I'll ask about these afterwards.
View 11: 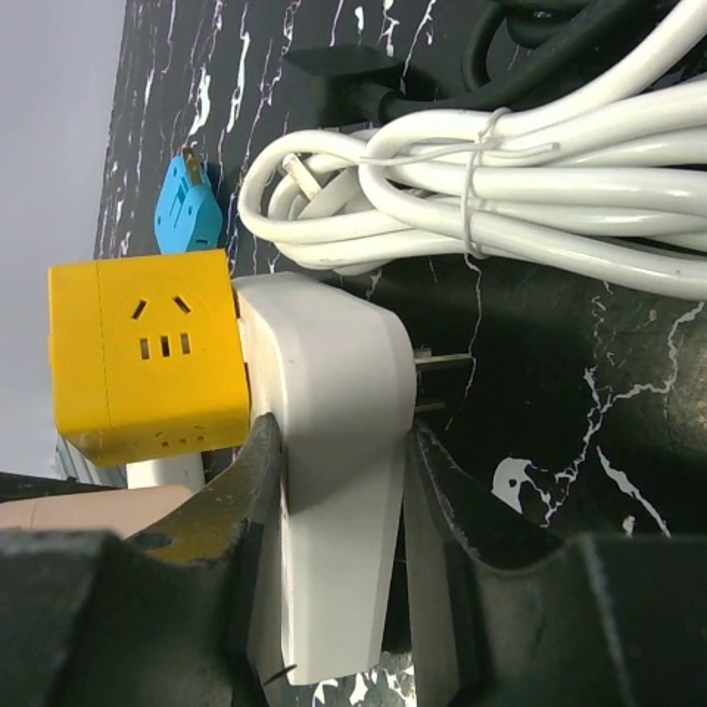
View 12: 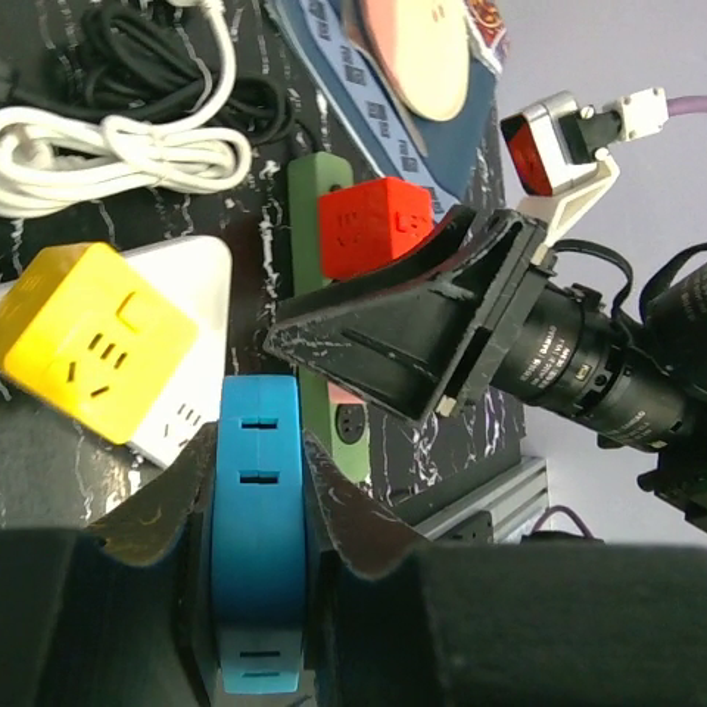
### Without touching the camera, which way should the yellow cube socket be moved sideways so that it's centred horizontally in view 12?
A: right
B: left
A

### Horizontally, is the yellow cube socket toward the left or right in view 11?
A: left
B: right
A

